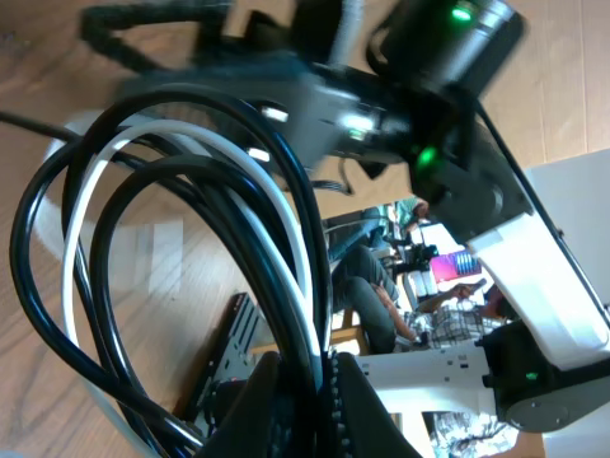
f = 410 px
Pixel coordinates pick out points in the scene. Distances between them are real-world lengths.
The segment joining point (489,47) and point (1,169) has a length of forty centimetres.
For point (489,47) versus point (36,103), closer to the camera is point (489,47).
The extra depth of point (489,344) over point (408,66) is eighteen centimetres.
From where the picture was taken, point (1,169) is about thirty-six centimetres away.
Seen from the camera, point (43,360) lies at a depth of thirty-six centimetres.
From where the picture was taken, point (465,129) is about twenty-six centimetres away.
